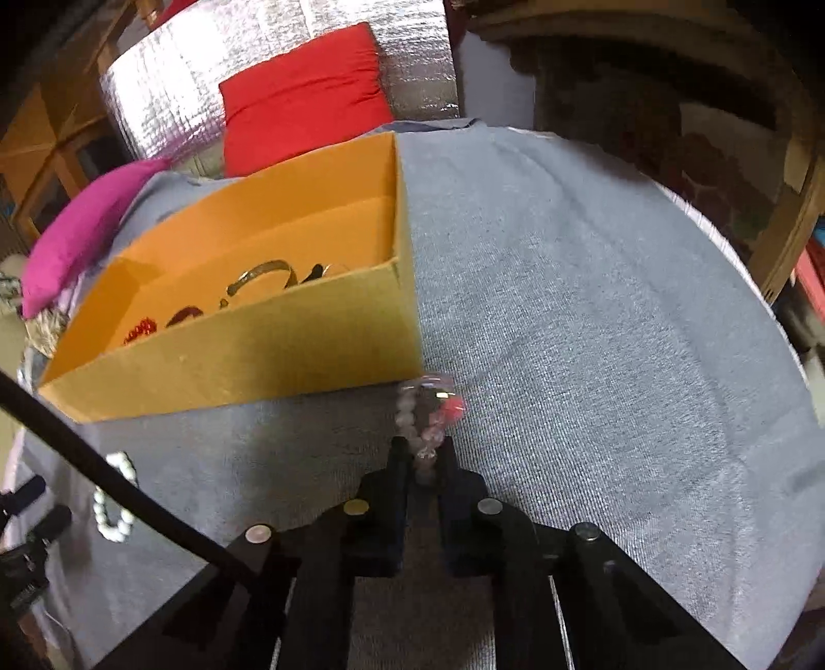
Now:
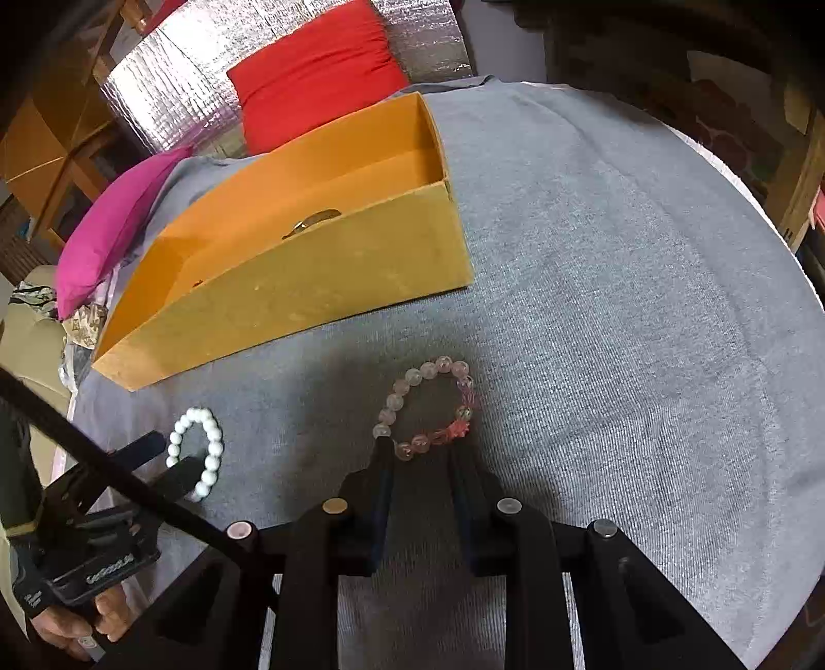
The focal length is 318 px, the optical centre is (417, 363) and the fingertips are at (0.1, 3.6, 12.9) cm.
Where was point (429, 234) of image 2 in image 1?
[372, 322]
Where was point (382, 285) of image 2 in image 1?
[322, 370]
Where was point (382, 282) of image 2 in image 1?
[322, 367]
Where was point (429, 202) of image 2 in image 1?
[373, 286]
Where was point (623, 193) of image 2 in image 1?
[606, 265]
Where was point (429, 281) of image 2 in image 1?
[370, 372]
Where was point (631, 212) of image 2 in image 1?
[614, 290]
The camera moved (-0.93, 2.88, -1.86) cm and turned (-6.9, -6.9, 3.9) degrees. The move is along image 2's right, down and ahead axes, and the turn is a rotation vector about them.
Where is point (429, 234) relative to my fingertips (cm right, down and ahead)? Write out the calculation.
Same point in image 1: (372, 322)
Lens distortion: too large to triangulate
Depth by eye ~ 12.6 cm
Right of the camera ~ 0.5 cm
Down from the camera ~ -5.4 cm
From the fingertips = (right, down, depth) - fingertips = (0.5, -5.4, 12.6) - (0.1, 3.6, 12.9) = (0.4, -9.0, -0.3) cm
Between the fingers? no
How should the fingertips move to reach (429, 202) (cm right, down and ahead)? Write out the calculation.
Same point in image 1: (373, 286)
Lens distortion: too large to triangulate
Depth by eye ~ 11.1 cm
Right of the camera ~ 0.5 cm
Down from the camera ~ -6.2 cm
From the fingertips = (right, down, depth) - fingertips = (0.5, -6.2, 11.1) - (0.1, 3.6, 12.9) = (0.4, -9.8, -1.8) cm
Between the fingers? no
